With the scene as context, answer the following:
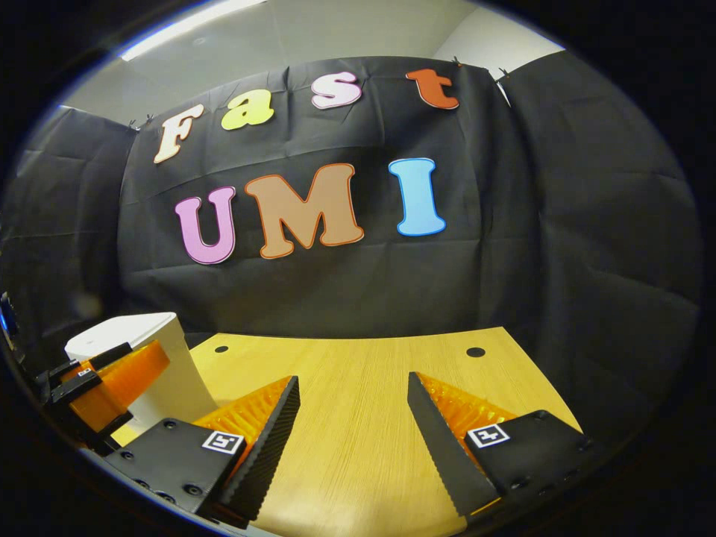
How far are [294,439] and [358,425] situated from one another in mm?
132

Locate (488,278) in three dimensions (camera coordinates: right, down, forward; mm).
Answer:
(470, 29, 799)

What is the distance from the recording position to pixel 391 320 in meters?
0.850

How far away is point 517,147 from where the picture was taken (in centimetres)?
70.5

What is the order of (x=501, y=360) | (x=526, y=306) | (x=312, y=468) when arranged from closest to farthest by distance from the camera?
(x=312, y=468)
(x=501, y=360)
(x=526, y=306)

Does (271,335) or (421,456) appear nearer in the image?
(421,456)

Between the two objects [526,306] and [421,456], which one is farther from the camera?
[526,306]

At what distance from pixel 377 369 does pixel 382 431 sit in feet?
0.822

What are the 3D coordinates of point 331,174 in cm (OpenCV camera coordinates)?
(-8.7, -38.0, 80.8)

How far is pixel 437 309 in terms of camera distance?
2.725 feet

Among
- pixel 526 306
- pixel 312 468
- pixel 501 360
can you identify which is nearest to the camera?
pixel 312 468

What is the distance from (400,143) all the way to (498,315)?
0.806 meters

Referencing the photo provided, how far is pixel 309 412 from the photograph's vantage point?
1.452 ft

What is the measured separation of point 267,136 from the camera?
80.8cm

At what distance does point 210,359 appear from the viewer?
2.234ft

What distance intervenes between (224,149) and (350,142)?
531 mm

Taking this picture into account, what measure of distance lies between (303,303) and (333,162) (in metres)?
0.585

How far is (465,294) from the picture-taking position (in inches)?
32.07

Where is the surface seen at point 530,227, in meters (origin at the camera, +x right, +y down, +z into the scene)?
(0.649, -0.191, 0.750)

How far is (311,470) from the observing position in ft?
0.874

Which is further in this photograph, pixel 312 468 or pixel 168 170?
pixel 168 170

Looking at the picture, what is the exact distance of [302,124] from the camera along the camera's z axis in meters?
0.805

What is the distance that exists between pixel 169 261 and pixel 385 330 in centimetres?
97.3
